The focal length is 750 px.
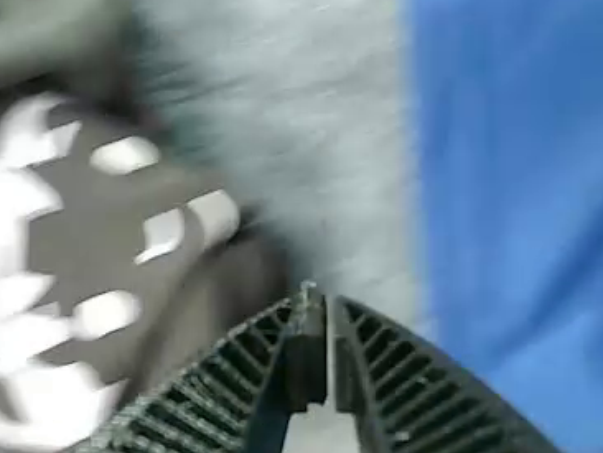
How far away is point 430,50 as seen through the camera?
217 mm

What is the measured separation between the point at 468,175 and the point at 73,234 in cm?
11.0

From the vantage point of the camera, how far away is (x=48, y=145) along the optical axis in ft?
0.64

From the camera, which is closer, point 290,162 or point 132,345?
point 132,345

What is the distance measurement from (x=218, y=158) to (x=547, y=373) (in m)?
0.12

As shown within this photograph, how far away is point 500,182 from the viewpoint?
215 millimetres

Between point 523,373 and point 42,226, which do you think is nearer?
point 42,226

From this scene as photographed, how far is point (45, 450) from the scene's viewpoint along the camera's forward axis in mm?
205

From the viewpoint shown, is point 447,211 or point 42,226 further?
point 447,211

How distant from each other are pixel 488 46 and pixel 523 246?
5.9 cm

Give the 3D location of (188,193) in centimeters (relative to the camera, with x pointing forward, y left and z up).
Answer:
(19.4, 2.9, 0.8)

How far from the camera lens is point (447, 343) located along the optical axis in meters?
0.22

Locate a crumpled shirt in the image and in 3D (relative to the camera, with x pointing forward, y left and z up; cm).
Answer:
[25,200], at (19.7, 7.0, 0.7)

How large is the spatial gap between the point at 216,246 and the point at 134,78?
0.08m

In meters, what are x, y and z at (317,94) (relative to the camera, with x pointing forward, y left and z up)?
(0.227, -0.005, 0.040)

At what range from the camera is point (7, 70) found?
0.19 m

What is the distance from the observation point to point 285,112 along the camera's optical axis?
0.754 feet

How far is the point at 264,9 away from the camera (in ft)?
0.75
